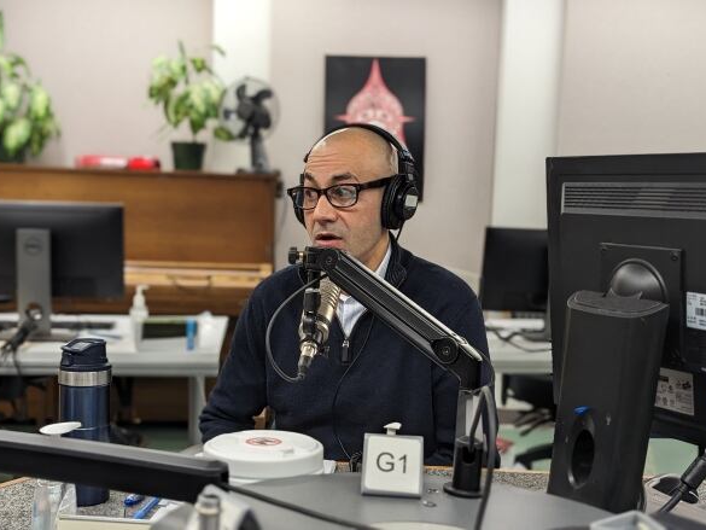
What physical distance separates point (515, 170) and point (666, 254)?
446 centimetres

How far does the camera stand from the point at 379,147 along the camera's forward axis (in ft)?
5.76

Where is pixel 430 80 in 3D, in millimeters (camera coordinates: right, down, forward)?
(514, -1230, 5642)

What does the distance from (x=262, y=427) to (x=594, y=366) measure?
86 cm

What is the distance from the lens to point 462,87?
5.67 m

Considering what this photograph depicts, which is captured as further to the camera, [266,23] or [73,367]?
[266,23]

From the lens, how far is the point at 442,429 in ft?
5.52

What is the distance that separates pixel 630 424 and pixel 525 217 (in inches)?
179

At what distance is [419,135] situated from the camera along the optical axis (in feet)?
18.4

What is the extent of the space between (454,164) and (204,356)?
3229mm

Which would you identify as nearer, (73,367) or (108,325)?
(73,367)

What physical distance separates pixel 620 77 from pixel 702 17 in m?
0.58

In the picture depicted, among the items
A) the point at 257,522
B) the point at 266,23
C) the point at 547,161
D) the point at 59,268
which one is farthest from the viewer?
the point at 266,23

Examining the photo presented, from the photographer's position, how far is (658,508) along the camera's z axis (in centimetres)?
116

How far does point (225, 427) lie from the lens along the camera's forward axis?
5.57 feet

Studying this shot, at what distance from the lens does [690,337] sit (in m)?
1.07

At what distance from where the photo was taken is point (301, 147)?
18.5ft

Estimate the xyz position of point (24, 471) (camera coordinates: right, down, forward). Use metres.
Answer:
(-0.32, 0.20, 0.81)

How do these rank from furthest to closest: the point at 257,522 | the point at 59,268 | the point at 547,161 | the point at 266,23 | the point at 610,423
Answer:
1. the point at 266,23
2. the point at 59,268
3. the point at 547,161
4. the point at 610,423
5. the point at 257,522

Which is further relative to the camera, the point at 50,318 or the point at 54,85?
the point at 54,85

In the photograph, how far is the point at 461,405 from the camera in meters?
1.05

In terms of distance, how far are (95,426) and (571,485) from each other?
2.15 feet

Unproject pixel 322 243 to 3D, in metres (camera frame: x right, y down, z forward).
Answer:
(-0.06, -0.04, 1.73)
